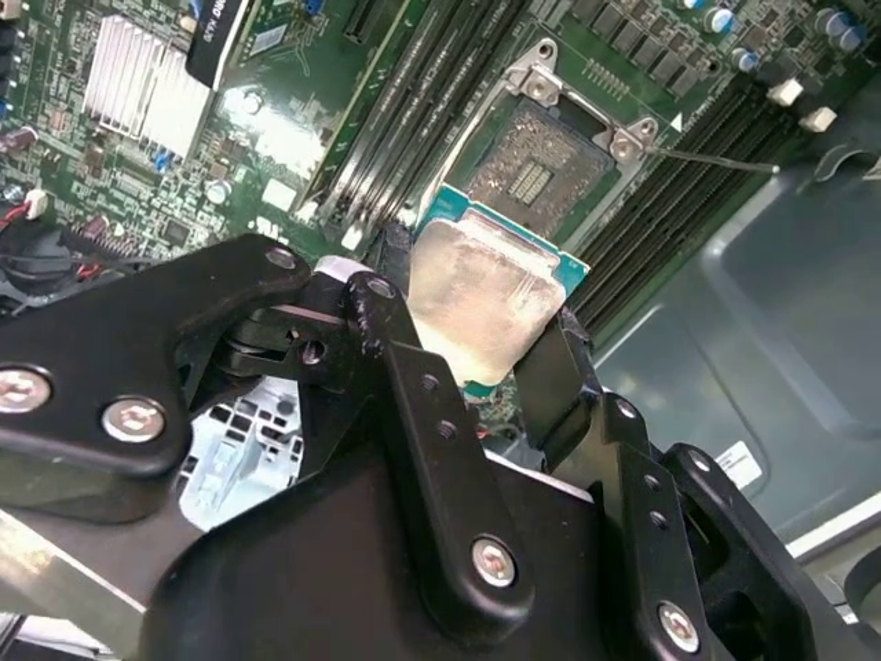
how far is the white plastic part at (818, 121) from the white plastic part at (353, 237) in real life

Around 19.7 centimeters.

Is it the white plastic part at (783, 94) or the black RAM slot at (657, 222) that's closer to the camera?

The white plastic part.

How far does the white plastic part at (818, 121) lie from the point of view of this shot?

Around 21.4 centimeters.

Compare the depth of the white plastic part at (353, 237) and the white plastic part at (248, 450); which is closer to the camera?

The white plastic part at (353, 237).

